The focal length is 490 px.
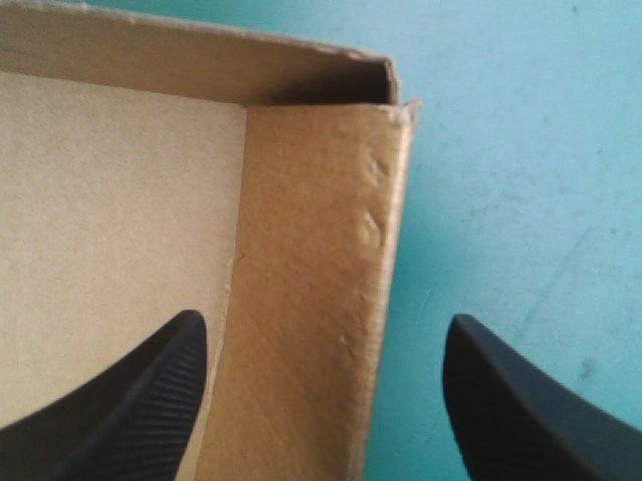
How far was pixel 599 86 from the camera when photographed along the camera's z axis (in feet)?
0.626

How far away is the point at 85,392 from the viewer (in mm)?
82

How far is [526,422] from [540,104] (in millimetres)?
148

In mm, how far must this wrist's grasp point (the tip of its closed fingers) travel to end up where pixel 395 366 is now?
103

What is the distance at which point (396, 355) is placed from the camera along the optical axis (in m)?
0.215

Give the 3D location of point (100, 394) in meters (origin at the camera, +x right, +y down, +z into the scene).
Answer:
(-0.035, 0.029, 0.081)

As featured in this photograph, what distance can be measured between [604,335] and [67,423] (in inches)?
7.90

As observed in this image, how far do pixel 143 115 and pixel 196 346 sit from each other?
0.112m

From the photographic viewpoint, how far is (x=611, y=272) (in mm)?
199

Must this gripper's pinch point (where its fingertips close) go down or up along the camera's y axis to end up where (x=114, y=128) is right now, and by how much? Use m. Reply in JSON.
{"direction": "up", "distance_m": 0.066}

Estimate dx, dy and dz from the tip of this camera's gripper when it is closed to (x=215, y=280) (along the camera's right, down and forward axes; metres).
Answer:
(-0.044, -0.006, 0.080)

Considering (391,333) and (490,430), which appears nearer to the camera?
(490,430)

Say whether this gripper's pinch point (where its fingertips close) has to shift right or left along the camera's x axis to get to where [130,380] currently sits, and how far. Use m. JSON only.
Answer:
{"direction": "left", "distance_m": 0.034}

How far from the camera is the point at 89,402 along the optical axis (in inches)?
3.09

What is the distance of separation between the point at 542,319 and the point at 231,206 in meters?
0.135

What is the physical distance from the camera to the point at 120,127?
0.191 m

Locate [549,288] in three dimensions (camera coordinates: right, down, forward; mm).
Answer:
(93, 29, 203)

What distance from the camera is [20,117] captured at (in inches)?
7.43

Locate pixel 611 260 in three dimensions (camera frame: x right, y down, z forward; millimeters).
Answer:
(116, 17, 199)

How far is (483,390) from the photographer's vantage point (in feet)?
0.317

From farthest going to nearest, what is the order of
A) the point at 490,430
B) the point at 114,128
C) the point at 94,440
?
the point at 114,128 > the point at 490,430 > the point at 94,440

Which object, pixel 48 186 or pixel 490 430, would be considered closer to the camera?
pixel 490 430

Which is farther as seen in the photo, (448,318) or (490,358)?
(448,318)

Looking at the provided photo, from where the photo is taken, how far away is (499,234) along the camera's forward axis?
203mm

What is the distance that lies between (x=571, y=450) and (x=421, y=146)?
0.148 metres

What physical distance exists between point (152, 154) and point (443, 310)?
13.4 centimetres

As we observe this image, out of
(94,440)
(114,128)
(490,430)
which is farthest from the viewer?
(114,128)
